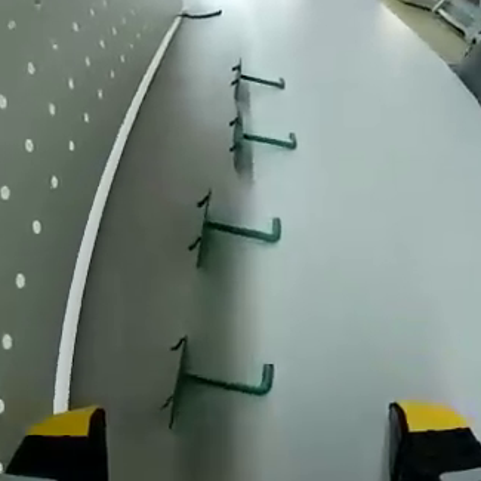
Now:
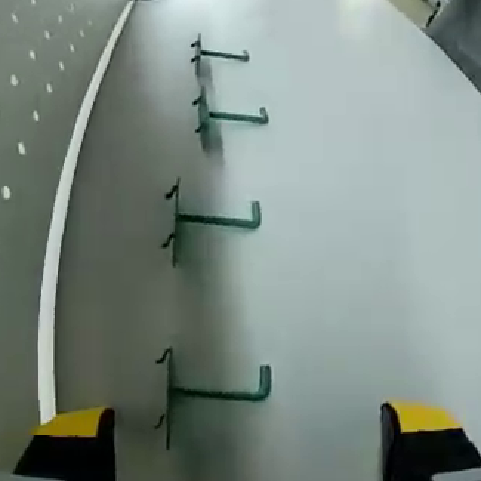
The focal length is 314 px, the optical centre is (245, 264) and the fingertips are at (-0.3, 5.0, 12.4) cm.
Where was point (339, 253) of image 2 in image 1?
[349, 270]
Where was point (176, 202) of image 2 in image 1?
[206, 210]
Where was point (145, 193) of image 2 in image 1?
[179, 198]
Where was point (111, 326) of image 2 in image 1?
[134, 314]
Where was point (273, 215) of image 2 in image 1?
[292, 231]
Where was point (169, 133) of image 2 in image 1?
[206, 146]
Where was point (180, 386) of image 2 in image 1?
[190, 373]
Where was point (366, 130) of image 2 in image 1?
[386, 161]
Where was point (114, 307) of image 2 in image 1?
[139, 297]
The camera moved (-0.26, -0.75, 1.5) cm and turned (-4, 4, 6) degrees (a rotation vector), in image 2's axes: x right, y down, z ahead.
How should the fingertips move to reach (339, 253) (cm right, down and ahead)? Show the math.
Same point in image 1: (349, 270)
Lens distortion: too large to triangulate
Depth ≈ 14.6 cm
Right of the camera = (x − centre x) × depth ÷ focal length = (339 − 245) × 14.6 ÷ 314 = 4.4 cm
Down from the camera = (y − centre y) × depth ÷ focal length = (253 − 264) × 14.6 ÷ 314 = -0.5 cm
Offset = (right, down, depth) − fingertips = (4.4, -0.5, 14.6) − (-0.3, 5.0, 12.4) = (4.7, -5.5, 2.2) cm
Between the fingers? no
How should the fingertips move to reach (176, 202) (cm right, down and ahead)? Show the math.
Same point in image 1: (206, 210)
Lens distortion: too large to triangulate
Depth ≈ 15.5 cm
Right of the camera ≈ -3.5 cm
Down from the camera ≈ -3.2 cm
Offset = (right, down, depth) − fingertips = (-3.5, -3.2, 15.5) − (-0.3, 5.0, 12.4) = (-3.2, -8.2, 3.1) cm
Between the fingers? no
